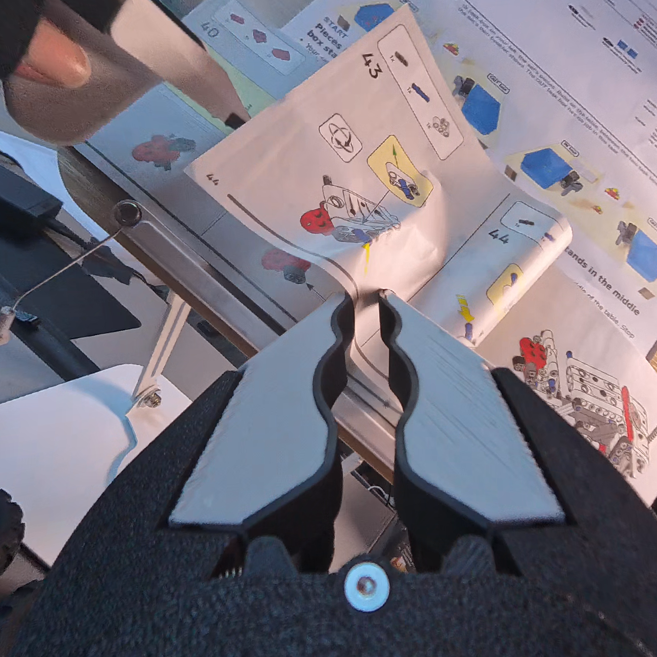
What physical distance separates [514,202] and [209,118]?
0.162 meters

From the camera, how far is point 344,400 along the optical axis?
0.183 metres

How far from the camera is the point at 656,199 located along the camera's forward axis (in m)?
0.228

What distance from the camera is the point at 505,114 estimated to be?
9.10 inches

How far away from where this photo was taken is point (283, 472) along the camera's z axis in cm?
7.2

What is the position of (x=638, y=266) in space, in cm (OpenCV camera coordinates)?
(18.6, -3.7, 21.6)

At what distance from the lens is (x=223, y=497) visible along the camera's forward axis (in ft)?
0.227

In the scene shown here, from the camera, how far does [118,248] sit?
859 mm

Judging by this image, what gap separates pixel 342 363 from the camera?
104 millimetres

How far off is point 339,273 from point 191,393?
30.5 cm

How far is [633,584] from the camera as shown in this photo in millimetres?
51

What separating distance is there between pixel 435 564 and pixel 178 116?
30.3 cm

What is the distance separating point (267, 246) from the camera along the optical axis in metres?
0.199

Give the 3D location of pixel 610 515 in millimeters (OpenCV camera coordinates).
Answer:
(46, 31, 59)

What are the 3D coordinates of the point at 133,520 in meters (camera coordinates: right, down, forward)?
(-0.030, 0.031, 0.067)
